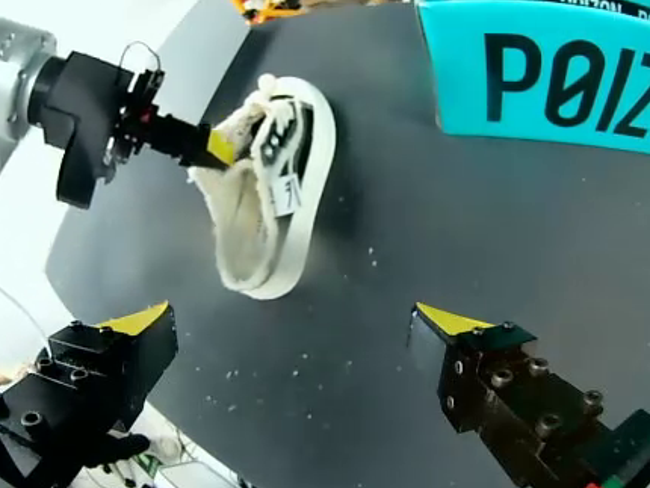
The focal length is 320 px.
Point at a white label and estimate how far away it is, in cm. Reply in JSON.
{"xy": [284, 186], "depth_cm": 29.6}
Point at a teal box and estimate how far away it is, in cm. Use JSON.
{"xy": [520, 40], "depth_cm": 16.7}
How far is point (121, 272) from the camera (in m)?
0.439
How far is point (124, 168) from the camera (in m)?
0.580
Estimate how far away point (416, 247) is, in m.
0.266
